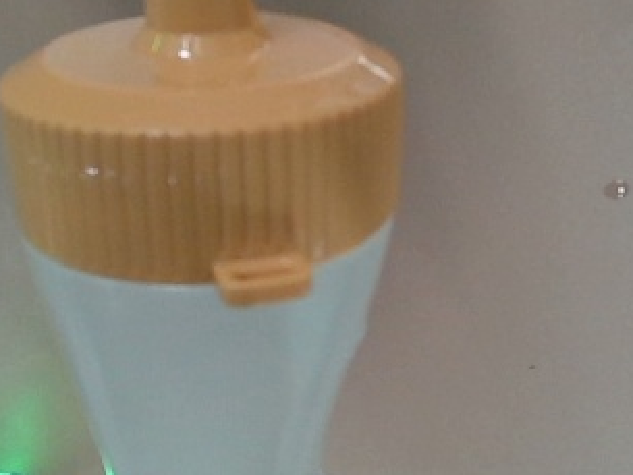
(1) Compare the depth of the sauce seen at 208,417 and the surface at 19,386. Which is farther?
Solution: The surface at 19,386.
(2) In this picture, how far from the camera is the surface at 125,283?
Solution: 8.6 cm.
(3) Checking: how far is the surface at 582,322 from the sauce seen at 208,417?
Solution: 30.4 cm.
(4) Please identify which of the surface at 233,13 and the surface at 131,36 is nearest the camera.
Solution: The surface at 131,36.
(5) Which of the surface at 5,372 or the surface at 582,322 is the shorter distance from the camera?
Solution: The surface at 582,322.
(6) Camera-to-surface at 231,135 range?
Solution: 8.1 cm.
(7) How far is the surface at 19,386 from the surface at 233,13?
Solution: 32.3 cm.
